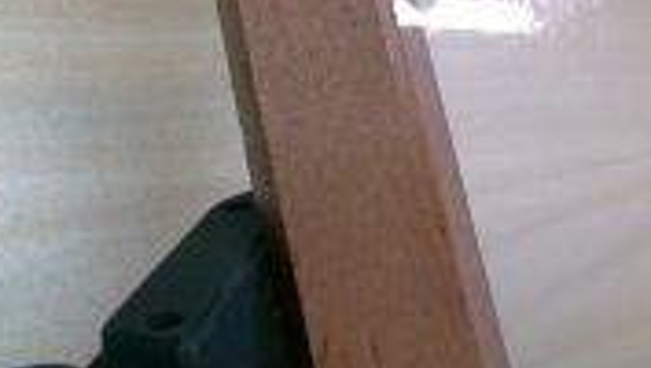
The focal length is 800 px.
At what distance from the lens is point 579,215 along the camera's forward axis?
0.16 metres

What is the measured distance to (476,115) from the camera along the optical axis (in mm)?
162

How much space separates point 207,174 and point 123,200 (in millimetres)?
14

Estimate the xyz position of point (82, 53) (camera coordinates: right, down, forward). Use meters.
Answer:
(-0.039, -0.022, 0.144)

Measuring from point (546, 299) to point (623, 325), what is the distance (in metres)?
0.02

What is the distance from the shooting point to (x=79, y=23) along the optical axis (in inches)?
5.76

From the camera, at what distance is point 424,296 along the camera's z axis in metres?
0.08

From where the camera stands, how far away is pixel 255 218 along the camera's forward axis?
0.09 metres

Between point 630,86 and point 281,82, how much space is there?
124 millimetres

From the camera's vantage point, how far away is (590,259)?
0.15 meters

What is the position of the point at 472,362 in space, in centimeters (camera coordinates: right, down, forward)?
(1.5, 1.8, 7.8)

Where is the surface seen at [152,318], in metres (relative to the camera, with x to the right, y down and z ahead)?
(-0.014, 0.012, 0.073)

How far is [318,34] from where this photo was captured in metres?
0.09

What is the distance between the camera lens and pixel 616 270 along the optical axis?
0.15 meters

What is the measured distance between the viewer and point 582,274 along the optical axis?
15.3 cm
